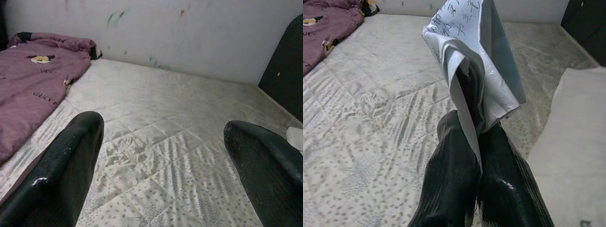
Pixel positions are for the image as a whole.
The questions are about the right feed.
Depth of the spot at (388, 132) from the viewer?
Approx. 539 mm
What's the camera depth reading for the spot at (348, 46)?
Approx. 901 mm
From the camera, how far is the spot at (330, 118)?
Approx. 574 mm
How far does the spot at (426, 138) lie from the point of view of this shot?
Approx. 529 mm
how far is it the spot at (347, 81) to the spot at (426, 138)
Approx. 406 mm
